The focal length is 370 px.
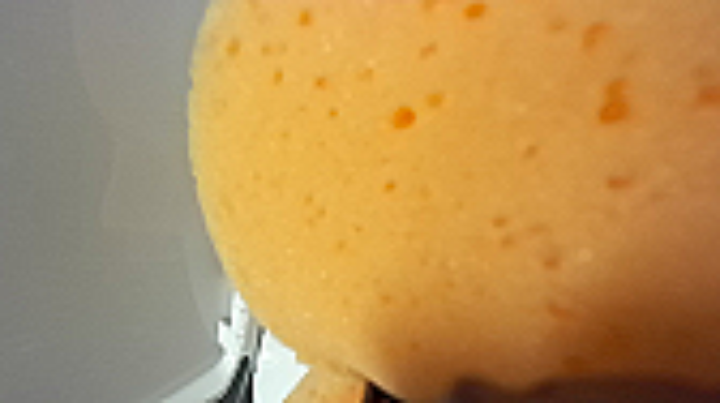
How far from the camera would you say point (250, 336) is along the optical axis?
10.67 inches
